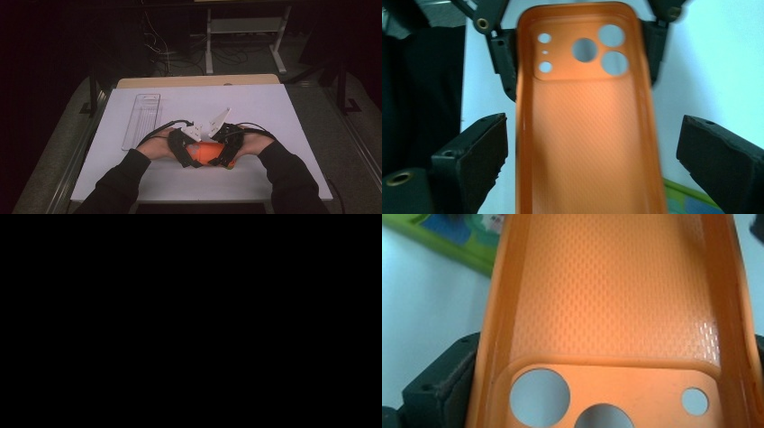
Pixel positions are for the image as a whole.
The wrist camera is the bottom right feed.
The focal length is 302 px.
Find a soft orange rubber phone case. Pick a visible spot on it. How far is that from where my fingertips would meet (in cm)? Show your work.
Where the fingertips would meet: pixel (611, 348), depth ~ 11.4 cm
Soft orange rubber phone case: pixel (617, 301), depth ~ 9.1 cm
Ahead = object depth - fingertip depth = 9.1 - 11.4 = -2.3 cm
Right of the fingertips ~ 0.0 cm
Down from the fingertips ~ -1.6 cm
Distance = sqrt(ahead**2 + right**2 + down**2) = sqrt((-2.3)**2 + 0.0**2 + (-1.6)**2) = 2.8 cm
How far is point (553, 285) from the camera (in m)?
0.093
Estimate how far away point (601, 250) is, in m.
0.099
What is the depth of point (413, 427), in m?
0.063
